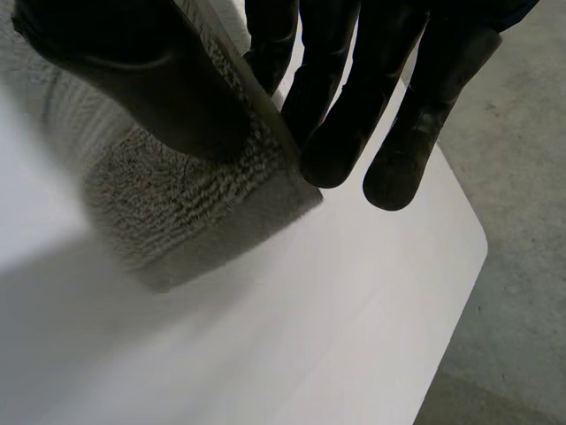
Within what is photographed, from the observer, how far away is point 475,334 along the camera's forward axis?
772 millimetres

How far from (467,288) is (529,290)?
0.222 metres

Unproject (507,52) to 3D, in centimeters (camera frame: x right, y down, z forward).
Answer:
(37.2, -25.7, 56.4)

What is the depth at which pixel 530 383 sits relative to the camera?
0.733 m

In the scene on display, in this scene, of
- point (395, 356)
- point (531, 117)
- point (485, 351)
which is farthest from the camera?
point (485, 351)

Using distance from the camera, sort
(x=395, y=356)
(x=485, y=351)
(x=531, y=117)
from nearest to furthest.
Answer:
(x=395, y=356)
(x=531, y=117)
(x=485, y=351)

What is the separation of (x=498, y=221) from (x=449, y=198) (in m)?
0.128

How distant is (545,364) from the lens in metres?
0.700

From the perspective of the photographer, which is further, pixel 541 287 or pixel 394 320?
pixel 541 287

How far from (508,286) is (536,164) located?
25.2cm

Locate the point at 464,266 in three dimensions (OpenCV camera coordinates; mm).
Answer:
(303, 94, 568)

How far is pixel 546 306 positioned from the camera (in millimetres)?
661

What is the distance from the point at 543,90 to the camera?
55.2 cm

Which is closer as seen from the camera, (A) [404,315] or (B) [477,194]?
(A) [404,315]

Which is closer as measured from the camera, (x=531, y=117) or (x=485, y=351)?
(x=531, y=117)

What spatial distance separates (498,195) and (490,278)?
18.1 centimetres

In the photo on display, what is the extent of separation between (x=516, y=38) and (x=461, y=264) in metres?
0.371

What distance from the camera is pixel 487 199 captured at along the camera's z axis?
65.9cm

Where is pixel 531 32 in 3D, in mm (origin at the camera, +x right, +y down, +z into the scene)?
(392, -276, 537)

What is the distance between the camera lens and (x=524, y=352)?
2.352ft

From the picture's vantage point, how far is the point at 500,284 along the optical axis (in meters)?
0.700

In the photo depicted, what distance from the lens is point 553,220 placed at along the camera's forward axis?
606mm

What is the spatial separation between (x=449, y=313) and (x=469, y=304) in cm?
32.8
